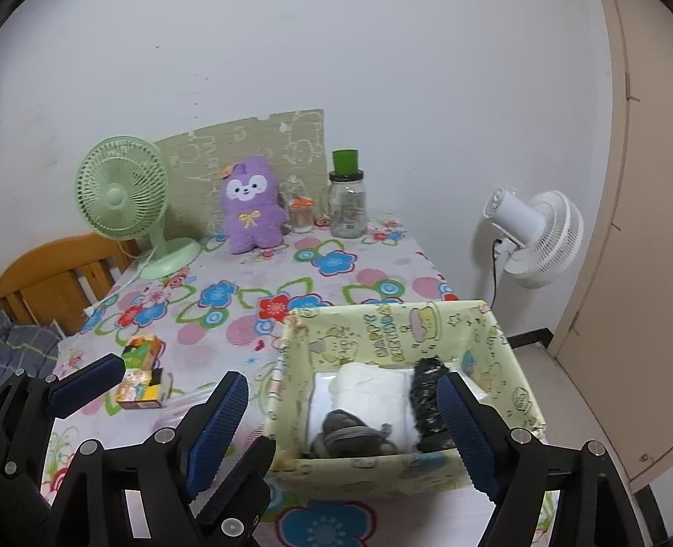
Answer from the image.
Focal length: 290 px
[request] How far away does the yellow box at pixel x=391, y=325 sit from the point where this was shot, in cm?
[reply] 27.2
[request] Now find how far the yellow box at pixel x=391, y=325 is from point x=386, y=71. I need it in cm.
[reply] 61.4
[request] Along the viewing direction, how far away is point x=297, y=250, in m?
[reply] 0.590
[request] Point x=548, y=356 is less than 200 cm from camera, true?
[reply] yes
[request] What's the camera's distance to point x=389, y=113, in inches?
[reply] 24.6
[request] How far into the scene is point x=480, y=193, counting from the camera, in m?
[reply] 0.754
